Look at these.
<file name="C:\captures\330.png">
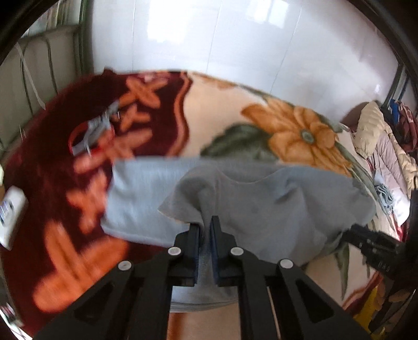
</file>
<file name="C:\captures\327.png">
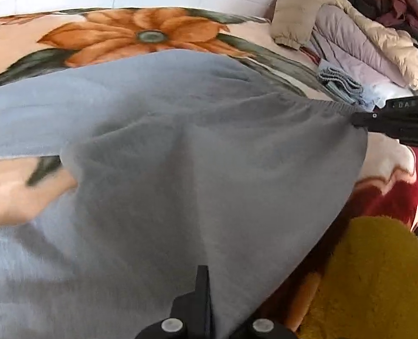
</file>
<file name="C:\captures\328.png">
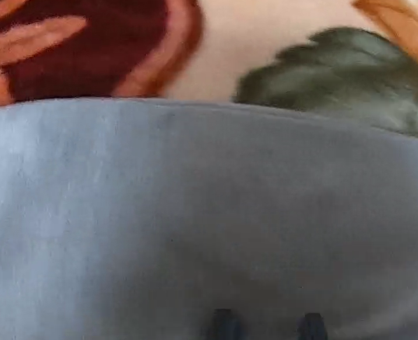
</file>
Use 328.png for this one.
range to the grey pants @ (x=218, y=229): 12.7cm.
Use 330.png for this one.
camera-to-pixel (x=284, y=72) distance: 55.9cm.
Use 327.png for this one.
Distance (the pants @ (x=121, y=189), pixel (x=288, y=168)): 14.7cm.
